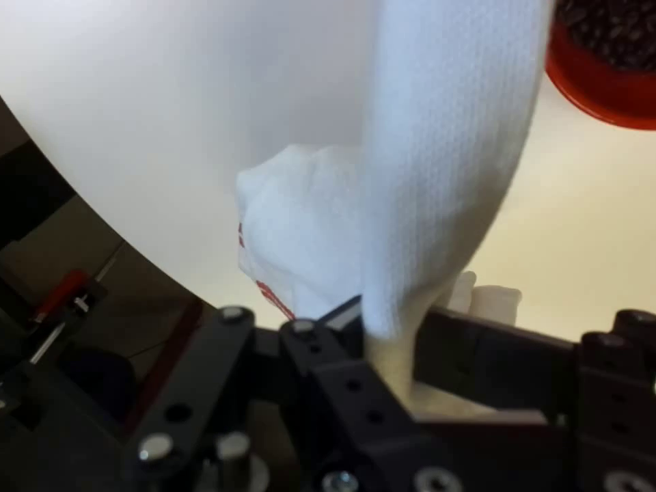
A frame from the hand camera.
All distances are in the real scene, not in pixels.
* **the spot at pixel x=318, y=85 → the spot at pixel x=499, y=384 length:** 29.1 cm
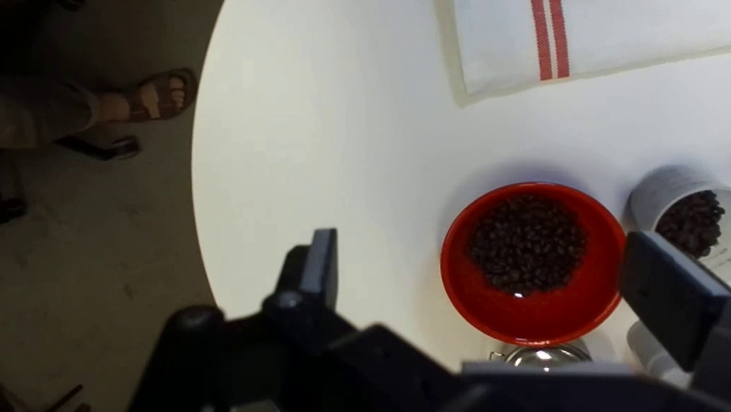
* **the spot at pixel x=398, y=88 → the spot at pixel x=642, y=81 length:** 21.6 cm
